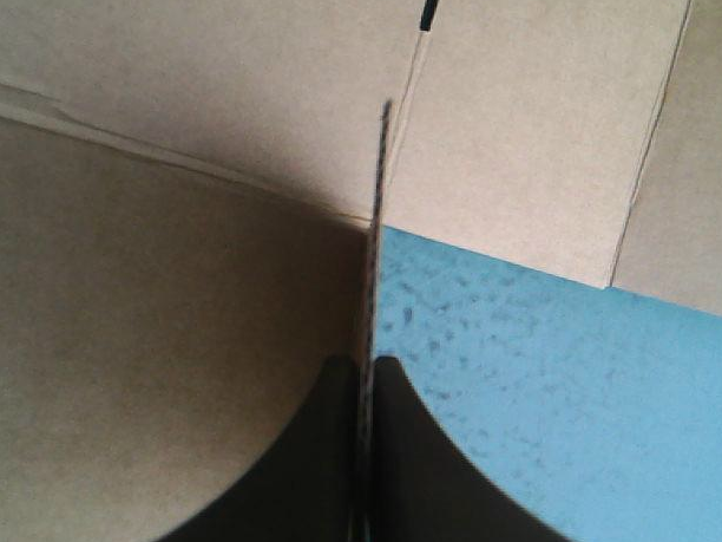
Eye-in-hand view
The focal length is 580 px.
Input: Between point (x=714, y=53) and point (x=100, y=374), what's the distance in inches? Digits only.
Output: 10.4
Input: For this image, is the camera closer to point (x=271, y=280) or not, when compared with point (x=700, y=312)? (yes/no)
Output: Yes.
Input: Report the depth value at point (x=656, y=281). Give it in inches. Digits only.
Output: 9.9
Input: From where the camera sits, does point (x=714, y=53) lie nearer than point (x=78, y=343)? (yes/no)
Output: No.
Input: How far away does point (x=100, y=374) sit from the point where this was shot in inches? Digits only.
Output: 6.3
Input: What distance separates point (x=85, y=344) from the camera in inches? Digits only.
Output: 6.2
